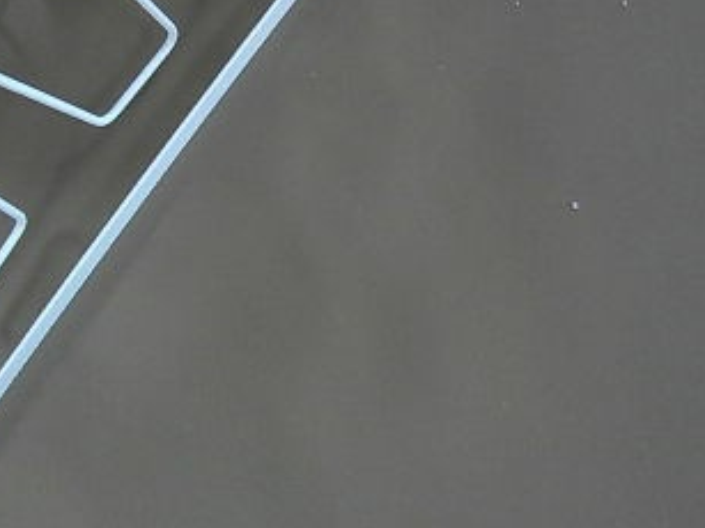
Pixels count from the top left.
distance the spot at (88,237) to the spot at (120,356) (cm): 4.5
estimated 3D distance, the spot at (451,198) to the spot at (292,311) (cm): 7.0
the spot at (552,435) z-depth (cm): 37.5
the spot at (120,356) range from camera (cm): 38.8
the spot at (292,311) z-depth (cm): 38.5
